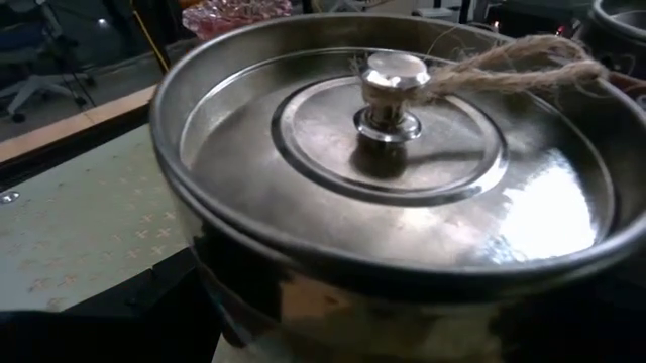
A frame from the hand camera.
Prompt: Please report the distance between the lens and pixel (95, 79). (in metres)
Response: about 2.894 metres

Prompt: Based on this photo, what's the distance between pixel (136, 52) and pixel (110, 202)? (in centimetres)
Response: about 385.2 centimetres

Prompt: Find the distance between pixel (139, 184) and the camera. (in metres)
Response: about 0.180 metres

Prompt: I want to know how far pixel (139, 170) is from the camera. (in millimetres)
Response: about 190 millimetres

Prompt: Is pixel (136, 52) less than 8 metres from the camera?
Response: yes

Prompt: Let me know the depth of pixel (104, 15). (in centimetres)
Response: about 301.0 centimetres

